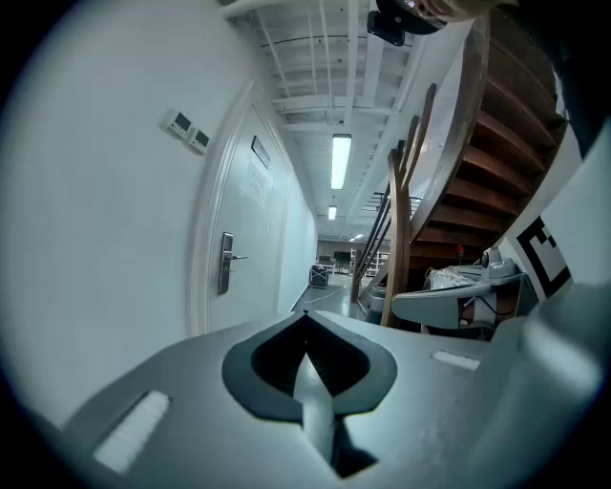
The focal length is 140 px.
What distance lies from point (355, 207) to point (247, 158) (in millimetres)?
2924

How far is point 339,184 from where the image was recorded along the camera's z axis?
6.871ft

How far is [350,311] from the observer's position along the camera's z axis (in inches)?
95.00

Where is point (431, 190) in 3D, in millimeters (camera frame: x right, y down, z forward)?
(982, -404, 879)

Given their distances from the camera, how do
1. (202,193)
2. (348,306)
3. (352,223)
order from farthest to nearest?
(352,223) → (348,306) → (202,193)

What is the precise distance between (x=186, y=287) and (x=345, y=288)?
3842mm

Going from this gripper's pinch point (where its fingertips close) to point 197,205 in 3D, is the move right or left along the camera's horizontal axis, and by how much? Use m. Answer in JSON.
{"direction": "left", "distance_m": 0.437}

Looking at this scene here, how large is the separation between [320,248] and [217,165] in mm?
3764

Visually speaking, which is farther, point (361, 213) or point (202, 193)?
point (361, 213)

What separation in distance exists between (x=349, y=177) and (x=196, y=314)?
270.4 centimetres

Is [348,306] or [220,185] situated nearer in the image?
[220,185]

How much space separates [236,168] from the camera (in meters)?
0.690

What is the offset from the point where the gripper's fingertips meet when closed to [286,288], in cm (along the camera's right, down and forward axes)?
(-26.5, 58.3, 179.6)

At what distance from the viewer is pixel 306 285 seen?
11.906 ft

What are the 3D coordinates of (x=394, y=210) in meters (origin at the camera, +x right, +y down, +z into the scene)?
(0.876, -0.313, 1.277)

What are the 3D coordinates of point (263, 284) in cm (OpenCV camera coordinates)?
(-35.8, 35.1, 115.8)

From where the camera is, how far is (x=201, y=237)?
51.3 centimetres

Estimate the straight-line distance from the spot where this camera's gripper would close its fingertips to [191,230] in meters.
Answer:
0.585

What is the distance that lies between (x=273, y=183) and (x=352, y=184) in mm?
1968

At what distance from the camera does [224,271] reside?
688 mm

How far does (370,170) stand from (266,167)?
161.9 cm

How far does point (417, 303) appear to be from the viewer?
0.106 m

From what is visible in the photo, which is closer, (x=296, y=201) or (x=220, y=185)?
(x=220, y=185)

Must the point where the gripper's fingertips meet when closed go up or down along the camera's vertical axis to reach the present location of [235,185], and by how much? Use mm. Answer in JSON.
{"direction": "up", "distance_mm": 361}

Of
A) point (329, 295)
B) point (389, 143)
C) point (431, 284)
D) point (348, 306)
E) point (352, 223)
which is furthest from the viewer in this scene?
point (352, 223)

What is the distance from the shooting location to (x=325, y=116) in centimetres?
120.1

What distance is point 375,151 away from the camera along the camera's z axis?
1623 mm
